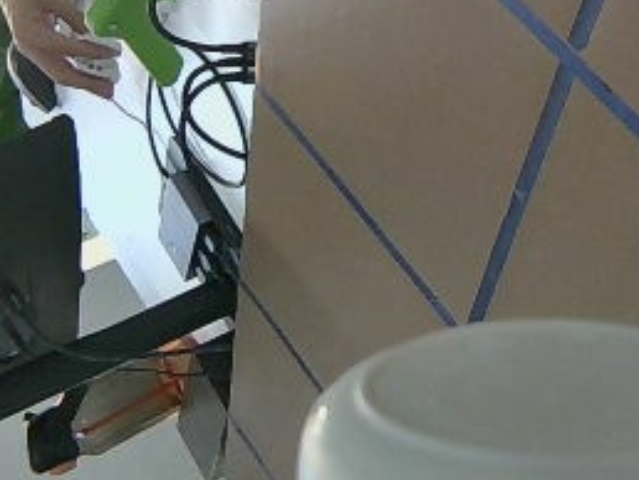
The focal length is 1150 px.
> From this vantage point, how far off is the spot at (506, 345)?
Close to 6.1 inches.
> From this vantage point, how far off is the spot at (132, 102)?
Close to 49.7 inches.
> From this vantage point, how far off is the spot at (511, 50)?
Close to 20.6 inches.
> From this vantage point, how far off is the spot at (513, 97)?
Close to 21.2 inches.
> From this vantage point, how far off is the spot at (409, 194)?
Close to 26.3 inches.
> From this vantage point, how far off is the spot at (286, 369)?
Close to 38.4 inches.
